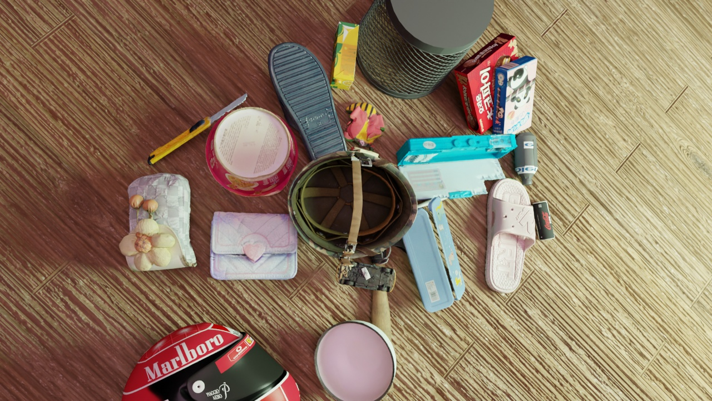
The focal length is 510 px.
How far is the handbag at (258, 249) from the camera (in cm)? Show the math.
Edge pixels: (210, 245), (297, 245)
Actual size: about 16.2 cm
Apparent size = 297 - 210 = 87 px
Depth = focal length * actual size / apparent size = 510 * 16.2 / 87 = 95.0 cm
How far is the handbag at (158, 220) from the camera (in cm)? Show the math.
Edge pixels: (157, 173), (157, 270)
Actual size: about 16.9 cm
Apparent size = 270 - 173 = 97 px
Depth = focal length * actual size / apparent size = 510 * 16.9 / 97 = 88.9 cm
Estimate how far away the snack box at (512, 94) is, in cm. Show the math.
Edge pixels: (518, 58), (515, 134)
Actual size: about 15.5 cm
Apparent size = sqrt((518 - 515)^2 + (134 - 58)^2) = 76 px
Depth = focal length * actual size / apparent size = 510 * 15.5 / 76 = 104.0 cm
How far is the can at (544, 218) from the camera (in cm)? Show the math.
Edge pixels: (539, 201), (546, 239)
Actual size: about 8.2 cm
Apparent size = sqrt((546 - 539)^2 + (239 - 201)^2) = 39 px
Depth = focal length * actual size / apparent size = 510 * 8.2 / 39 = 107.2 cm
